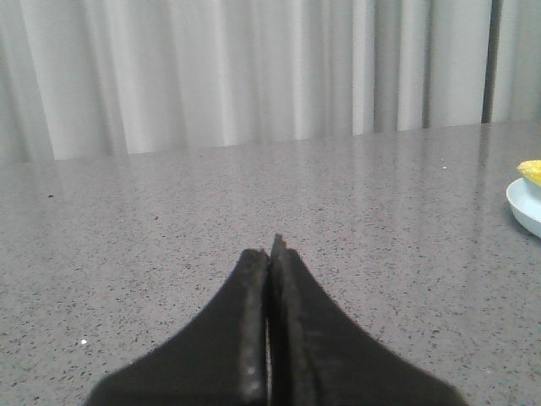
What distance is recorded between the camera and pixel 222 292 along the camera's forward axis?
0.093 metres

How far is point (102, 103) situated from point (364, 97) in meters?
0.460

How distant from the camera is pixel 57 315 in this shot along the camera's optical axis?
290mm

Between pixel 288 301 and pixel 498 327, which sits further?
pixel 498 327

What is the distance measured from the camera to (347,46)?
72.3 cm

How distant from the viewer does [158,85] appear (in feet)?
2.330

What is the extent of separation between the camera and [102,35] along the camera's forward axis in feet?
2.232

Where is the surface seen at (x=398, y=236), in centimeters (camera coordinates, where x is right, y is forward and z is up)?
(11.2, 36.5, -4.6)

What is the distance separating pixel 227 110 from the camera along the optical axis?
0.727 metres

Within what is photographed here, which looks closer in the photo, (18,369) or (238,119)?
(18,369)

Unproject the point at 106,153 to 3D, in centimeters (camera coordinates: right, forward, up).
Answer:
(-29.6, 74.6, 5.5)

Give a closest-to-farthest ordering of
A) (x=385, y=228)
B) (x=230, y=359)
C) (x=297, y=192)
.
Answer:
(x=230, y=359) < (x=385, y=228) < (x=297, y=192)

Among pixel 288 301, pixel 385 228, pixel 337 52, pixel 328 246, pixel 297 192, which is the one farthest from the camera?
pixel 337 52

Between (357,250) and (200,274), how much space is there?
5.11 inches

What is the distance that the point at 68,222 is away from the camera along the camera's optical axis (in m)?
0.452

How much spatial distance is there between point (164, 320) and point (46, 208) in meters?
0.305

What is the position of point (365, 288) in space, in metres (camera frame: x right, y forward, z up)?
(0.067, 0.295, -0.074)

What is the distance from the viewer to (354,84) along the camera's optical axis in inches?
29.22

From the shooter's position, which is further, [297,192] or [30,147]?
[30,147]

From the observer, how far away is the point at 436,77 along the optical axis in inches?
30.04

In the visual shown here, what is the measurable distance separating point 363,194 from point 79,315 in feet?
1.011

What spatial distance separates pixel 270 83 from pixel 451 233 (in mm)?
455

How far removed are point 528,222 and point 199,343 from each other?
0.350 meters
